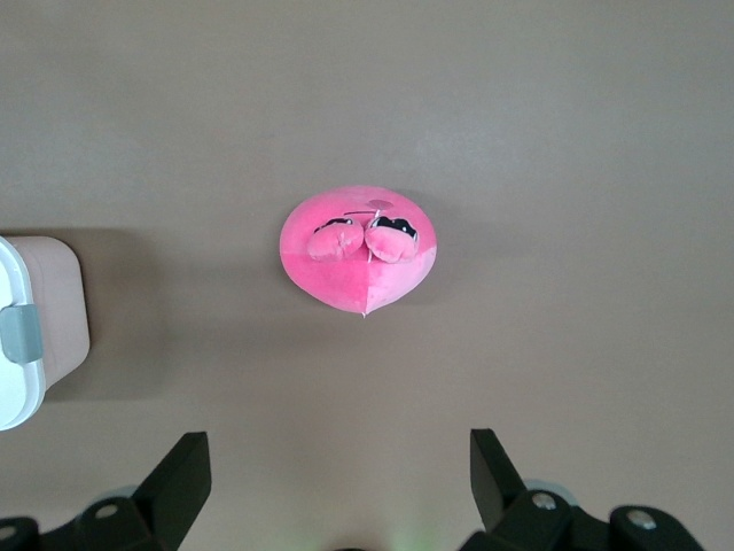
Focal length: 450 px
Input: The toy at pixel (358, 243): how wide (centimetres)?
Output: 17.4cm
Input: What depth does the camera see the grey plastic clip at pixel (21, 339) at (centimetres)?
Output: 48.5cm
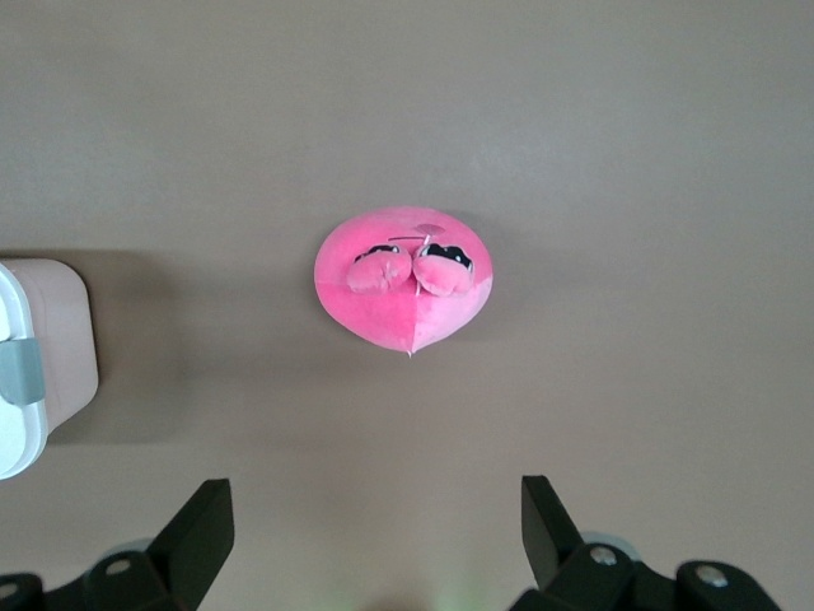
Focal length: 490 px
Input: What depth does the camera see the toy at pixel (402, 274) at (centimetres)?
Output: 41.3cm
